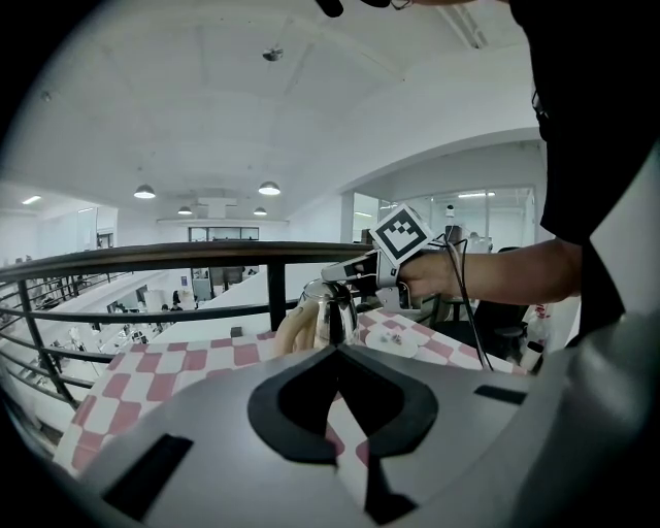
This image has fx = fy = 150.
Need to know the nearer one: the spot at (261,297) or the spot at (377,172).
The spot at (261,297)

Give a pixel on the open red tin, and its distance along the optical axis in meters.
Open red tin not found

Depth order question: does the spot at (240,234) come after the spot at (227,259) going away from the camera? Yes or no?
Yes

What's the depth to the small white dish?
0.41 metres

